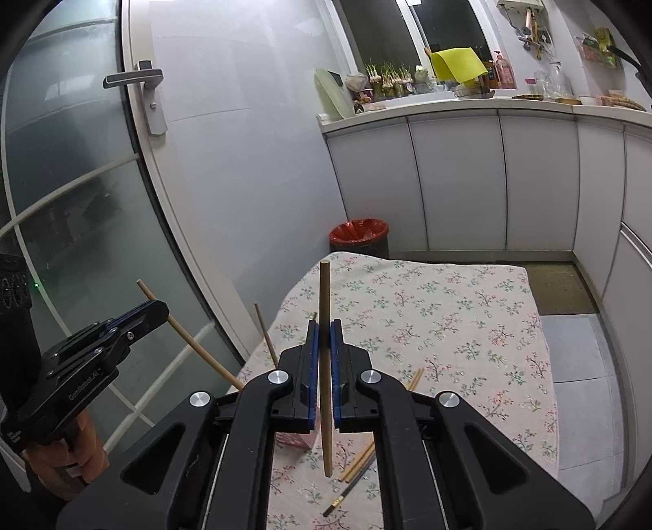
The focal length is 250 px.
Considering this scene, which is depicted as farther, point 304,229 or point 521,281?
point 304,229

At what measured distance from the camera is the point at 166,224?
0.373m

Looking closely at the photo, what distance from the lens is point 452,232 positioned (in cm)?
104.4

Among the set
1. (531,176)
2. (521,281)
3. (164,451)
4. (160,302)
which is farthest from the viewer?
(531,176)

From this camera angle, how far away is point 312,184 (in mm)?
992

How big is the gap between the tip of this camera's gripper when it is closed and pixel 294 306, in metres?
0.505

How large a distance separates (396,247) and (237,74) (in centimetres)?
103.6

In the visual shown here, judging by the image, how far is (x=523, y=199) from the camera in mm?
798

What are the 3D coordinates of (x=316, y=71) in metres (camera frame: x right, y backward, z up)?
(-0.050, -0.979, 0.977)

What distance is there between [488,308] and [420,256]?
0.752 metres

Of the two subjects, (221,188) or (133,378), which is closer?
(133,378)

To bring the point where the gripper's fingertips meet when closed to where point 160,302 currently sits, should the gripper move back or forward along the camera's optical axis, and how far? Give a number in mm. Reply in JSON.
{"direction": "forward", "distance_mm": 34}

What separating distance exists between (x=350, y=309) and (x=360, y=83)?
144.2 cm

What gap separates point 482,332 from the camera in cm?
40.8

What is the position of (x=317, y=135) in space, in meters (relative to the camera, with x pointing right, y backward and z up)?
(-0.039, -1.020, 0.586)

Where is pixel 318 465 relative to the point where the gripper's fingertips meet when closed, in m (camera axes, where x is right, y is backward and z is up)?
(-0.013, -0.158, -0.259)

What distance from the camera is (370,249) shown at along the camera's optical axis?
0.975m

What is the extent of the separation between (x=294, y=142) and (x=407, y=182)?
1.684 feet

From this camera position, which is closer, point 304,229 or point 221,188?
point 221,188

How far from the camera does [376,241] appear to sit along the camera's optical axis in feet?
3.173

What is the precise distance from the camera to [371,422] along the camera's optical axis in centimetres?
6.1

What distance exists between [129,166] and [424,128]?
1.003m

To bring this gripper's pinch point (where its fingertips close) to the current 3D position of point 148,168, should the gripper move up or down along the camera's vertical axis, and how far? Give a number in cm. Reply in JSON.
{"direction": "up", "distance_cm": 20.3}

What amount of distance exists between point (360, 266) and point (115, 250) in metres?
0.597

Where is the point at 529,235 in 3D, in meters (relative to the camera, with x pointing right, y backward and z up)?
(0.922, -0.859, 0.139)

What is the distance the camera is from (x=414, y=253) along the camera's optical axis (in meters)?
1.190

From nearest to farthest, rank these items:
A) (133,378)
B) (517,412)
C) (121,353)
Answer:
(121,353)
(517,412)
(133,378)
